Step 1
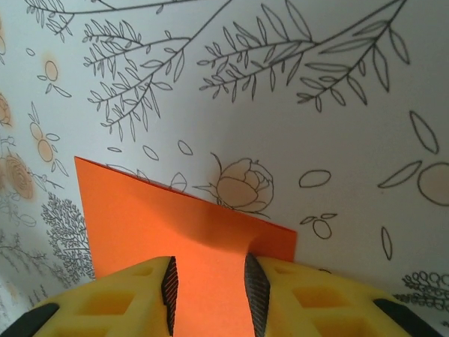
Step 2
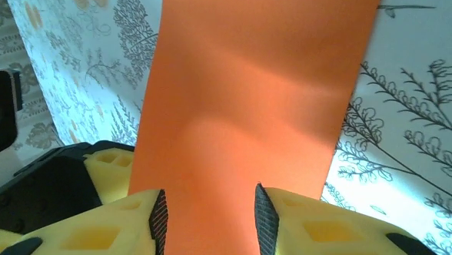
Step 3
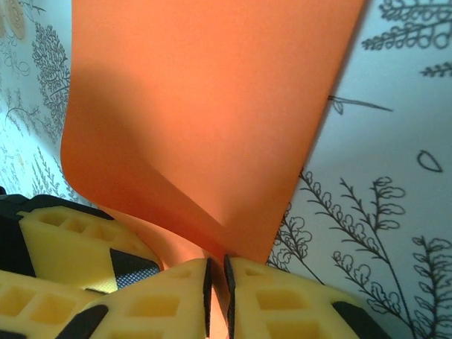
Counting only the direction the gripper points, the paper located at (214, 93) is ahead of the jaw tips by 0.3 inches.
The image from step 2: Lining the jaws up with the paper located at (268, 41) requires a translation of 0.8 inches right and 1.6 inches up.
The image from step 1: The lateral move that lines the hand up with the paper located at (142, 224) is 1.1 inches left.
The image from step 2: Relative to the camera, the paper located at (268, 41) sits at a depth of 4.2 inches.
